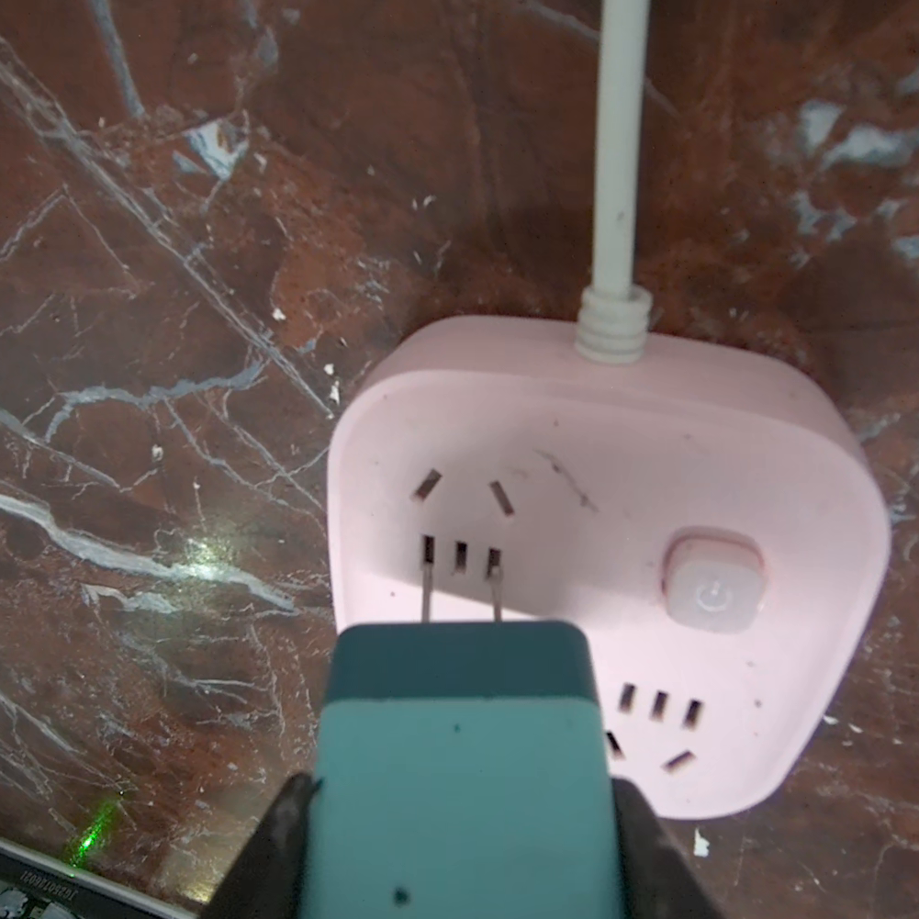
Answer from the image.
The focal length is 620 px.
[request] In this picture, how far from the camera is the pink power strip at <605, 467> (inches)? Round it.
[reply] 4 in
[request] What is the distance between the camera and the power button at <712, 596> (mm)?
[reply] 104 mm
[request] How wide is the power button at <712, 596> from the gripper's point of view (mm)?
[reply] 16 mm
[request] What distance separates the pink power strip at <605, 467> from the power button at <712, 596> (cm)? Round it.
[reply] 3 cm
